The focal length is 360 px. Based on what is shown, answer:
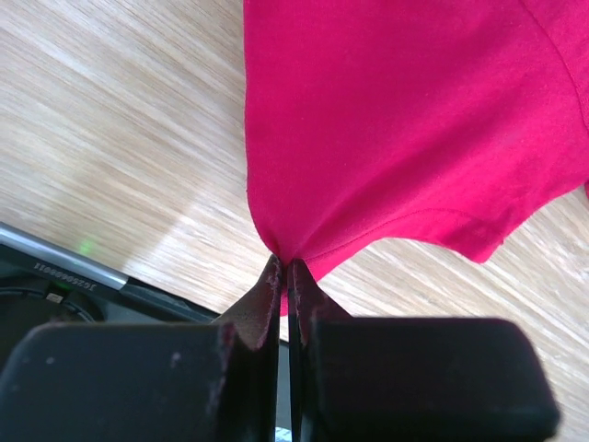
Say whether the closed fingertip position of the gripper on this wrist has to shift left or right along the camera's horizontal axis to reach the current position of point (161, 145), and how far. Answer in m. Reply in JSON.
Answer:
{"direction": "left", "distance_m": 0.059}

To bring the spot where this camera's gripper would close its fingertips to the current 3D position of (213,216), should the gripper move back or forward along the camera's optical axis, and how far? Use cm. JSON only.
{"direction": "forward", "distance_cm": 4.3}

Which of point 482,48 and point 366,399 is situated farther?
point 482,48

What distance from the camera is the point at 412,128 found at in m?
0.163

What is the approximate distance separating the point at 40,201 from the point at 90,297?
6.6cm

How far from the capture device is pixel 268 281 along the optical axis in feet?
0.385

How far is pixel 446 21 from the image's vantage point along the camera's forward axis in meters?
0.141

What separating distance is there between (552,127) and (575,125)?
1.1 cm

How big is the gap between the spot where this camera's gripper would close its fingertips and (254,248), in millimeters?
62

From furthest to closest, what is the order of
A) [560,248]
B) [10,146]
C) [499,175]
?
[560,248] > [499,175] > [10,146]

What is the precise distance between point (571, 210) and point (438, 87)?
11.7 cm

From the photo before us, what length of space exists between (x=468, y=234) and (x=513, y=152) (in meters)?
0.051

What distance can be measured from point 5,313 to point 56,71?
5.12 inches

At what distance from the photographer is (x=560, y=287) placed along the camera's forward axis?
242mm

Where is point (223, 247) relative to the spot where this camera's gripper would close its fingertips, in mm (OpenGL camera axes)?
(-38, 4, -56)

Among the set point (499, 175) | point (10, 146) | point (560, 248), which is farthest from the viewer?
point (560, 248)

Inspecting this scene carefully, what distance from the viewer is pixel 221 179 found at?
0.586 ft

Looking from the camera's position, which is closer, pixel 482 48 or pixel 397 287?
pixel 482 48

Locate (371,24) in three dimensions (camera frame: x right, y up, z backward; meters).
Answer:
(0.029, 0.077, -0.139)

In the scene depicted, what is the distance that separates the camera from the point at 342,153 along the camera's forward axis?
0.166 metres

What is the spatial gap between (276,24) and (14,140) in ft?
0.420

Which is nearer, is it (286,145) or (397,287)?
(286,145)

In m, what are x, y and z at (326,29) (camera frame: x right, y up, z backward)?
(0.012, 0.075, -0.139)

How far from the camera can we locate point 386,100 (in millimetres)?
156

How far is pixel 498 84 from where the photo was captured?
0.158 meters

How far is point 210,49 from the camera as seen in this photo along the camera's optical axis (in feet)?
0.467

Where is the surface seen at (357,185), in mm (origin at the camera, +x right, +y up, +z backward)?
(30, 18, -173)
